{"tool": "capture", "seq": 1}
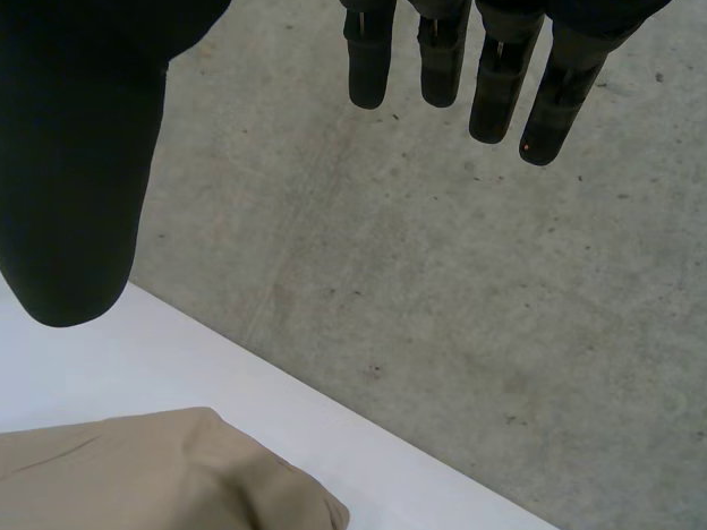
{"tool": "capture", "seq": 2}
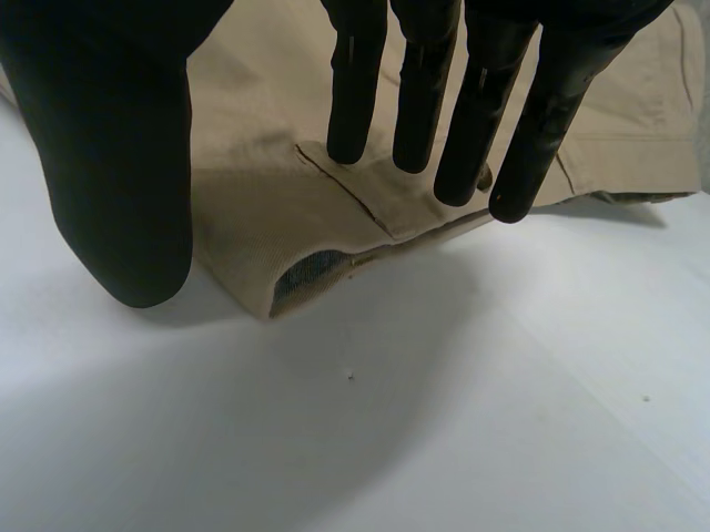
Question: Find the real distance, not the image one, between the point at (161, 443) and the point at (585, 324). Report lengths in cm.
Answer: Between the point at (161, 443) and the point at (585, 324), the distance is 15.9 centimeters.

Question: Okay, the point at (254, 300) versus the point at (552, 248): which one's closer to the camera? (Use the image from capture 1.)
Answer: Between the point at (254, 300) and the point at (552, 248), the one that comes first in depth is the point at (552, 248).

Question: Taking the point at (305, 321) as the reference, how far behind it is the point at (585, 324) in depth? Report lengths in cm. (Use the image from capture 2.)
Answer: Depth-wise, the point at (585, 324) exceeds the point at (305, 321) by 4.6 centimeters.

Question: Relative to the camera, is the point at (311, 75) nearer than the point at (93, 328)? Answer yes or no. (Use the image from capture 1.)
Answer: No.

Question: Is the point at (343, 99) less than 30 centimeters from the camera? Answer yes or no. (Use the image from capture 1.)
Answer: No.

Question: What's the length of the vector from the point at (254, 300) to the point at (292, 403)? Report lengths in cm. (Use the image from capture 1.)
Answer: The point at (254, 300) and the point at (292, 403) sit about 18.2 centimeters from each other.

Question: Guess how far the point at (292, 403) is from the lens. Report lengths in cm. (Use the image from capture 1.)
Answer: The camera is separated from the point at (292, 403) by 62.9 centimeters.

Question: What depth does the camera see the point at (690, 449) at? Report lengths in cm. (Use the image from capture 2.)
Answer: The point at (690, 449) is at a depth of 14.4 centimeters.

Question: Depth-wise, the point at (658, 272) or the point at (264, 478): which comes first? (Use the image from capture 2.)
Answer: Of the two, the point at (658, 272) and the point at (264, 478), the one nearest the camera is the point at (264, 478).

